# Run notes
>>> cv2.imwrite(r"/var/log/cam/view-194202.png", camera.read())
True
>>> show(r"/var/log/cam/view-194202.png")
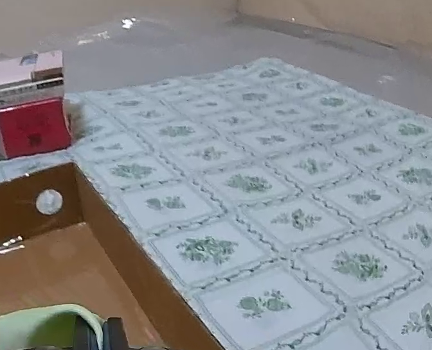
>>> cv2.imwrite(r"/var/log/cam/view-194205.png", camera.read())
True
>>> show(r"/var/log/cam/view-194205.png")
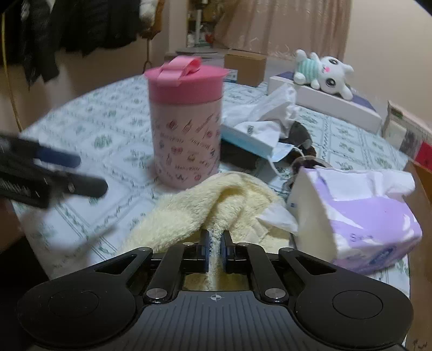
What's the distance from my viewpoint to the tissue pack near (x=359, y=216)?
Close to 12.7 cm.
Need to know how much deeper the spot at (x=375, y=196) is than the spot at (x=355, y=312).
Just about 10.0 cm.
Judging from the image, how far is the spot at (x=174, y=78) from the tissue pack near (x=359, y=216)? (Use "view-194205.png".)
My estimate is 18.9 cm.
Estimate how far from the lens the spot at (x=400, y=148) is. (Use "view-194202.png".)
Around 62.7 cm.
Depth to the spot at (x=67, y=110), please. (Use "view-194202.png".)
I'd say 77.7 cm.
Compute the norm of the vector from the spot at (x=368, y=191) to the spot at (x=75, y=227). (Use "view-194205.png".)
Somewhere around 30.3 cm.
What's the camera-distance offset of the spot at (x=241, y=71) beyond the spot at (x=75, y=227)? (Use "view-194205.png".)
I'd say 41.1 cm.
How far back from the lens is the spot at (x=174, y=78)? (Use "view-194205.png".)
It's 15.4 cm away.
